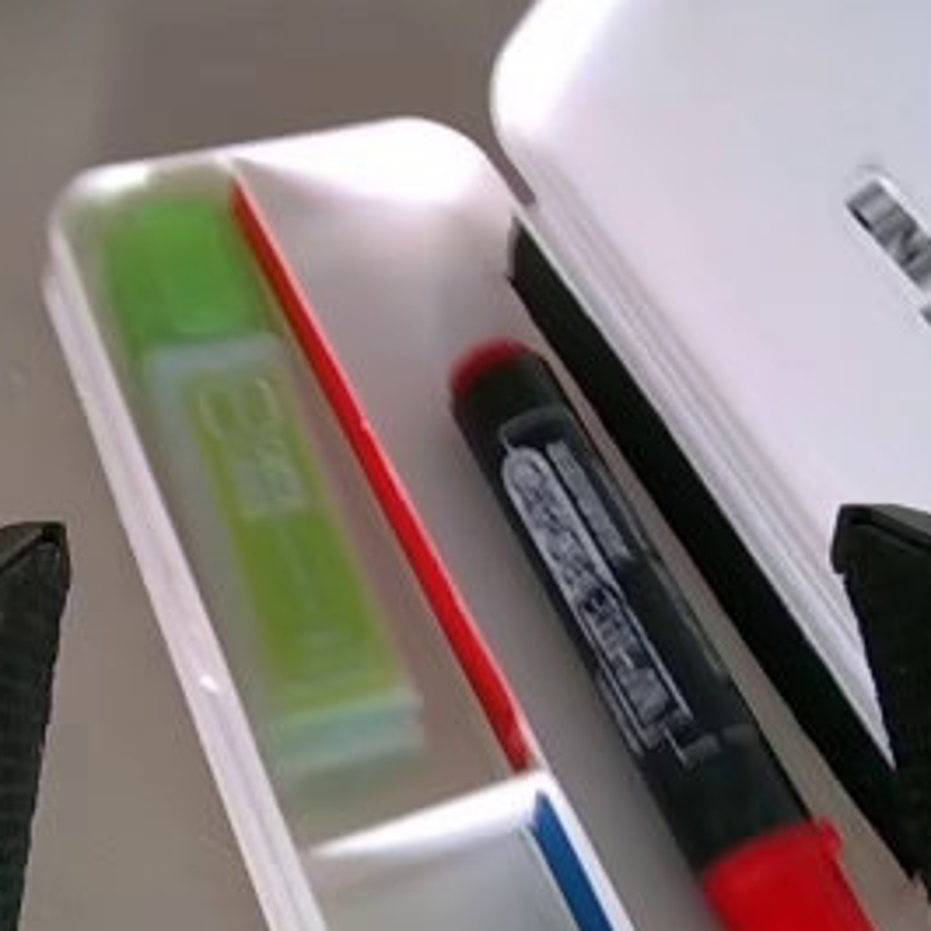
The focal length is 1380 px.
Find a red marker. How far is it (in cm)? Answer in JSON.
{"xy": [768, 862], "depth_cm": 18.1}
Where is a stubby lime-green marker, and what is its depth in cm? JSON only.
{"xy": [334, 705], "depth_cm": 19.3}
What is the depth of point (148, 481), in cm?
21.1
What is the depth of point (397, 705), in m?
0.195
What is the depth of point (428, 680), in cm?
20.3
